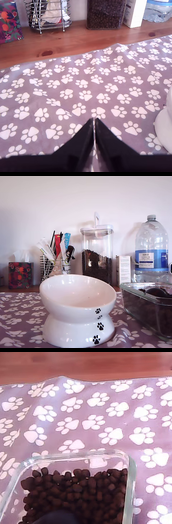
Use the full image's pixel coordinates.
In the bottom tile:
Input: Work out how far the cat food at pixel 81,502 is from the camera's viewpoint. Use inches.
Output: approximately 12.9 inches
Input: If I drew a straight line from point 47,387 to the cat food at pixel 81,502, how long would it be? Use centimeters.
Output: approximately 26.2 centimeters
